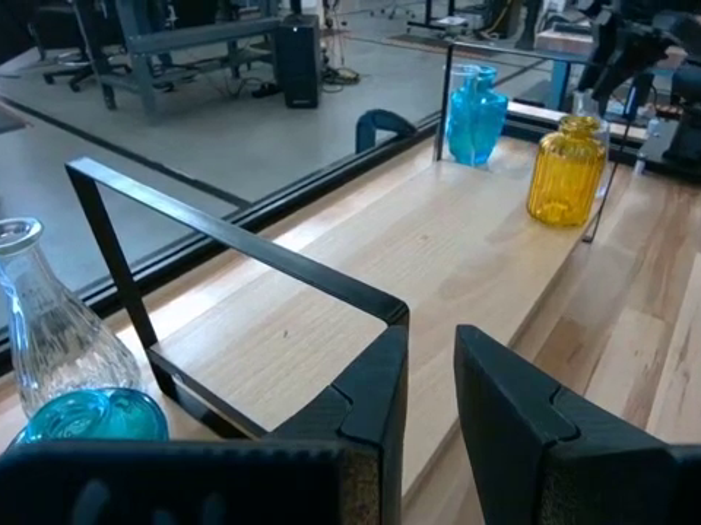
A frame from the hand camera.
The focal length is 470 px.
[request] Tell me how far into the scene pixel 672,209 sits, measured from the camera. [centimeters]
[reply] around 56.0 centimeters
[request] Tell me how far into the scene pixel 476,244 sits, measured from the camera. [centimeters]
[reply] around 42.5 centimeters
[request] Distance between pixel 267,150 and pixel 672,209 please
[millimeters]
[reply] around 2724 millimeters
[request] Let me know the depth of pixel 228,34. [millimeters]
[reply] around 3509 millimeters
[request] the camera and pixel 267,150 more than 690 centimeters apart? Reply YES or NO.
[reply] NO
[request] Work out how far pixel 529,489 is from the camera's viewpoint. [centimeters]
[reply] around 6.2 centimeters
